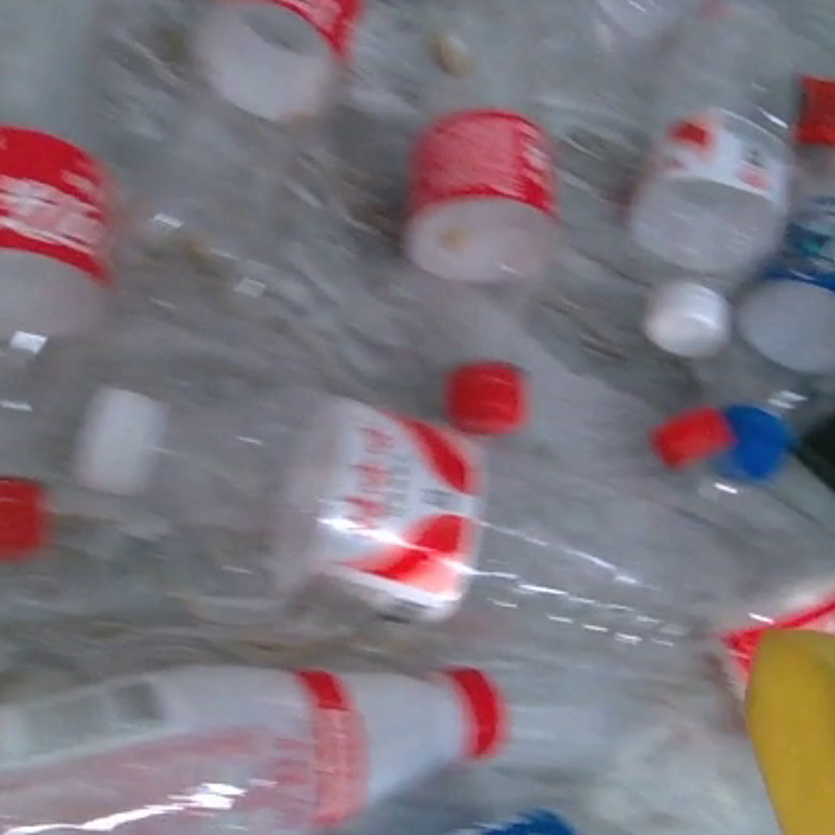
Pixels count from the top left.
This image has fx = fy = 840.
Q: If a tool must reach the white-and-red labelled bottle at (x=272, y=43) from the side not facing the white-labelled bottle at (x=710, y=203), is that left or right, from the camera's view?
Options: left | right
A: left
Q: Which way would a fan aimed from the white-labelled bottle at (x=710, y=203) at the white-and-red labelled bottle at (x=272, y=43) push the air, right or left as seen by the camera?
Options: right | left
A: left
